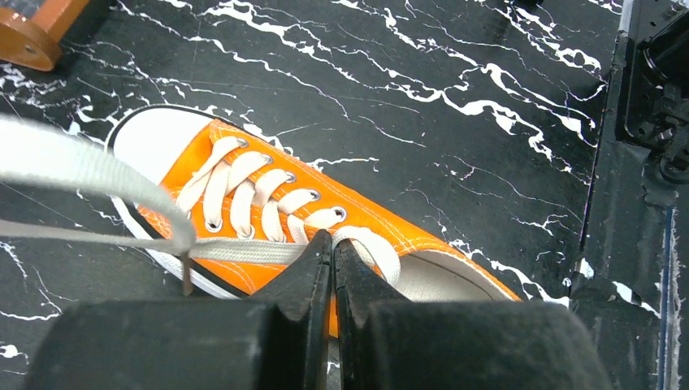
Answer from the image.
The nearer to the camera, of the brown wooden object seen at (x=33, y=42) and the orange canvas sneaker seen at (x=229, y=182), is the orange canvas sneaker.
